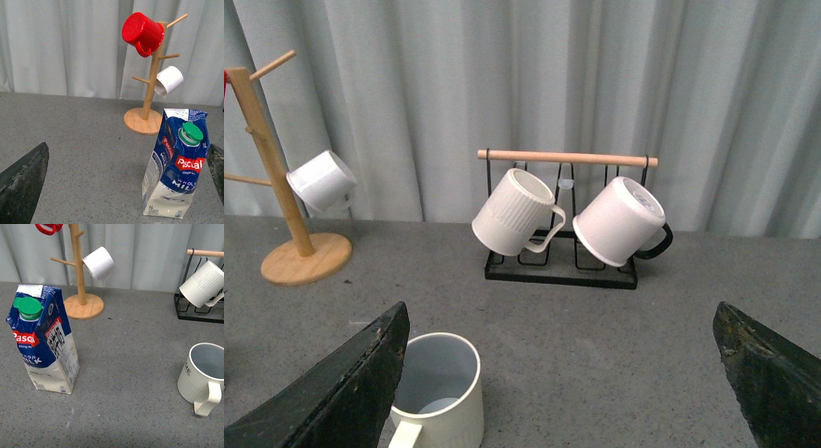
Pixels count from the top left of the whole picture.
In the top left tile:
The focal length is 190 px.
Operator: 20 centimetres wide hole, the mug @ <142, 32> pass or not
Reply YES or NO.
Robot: YES
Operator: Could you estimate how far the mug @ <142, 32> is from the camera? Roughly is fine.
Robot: 39 centimetres
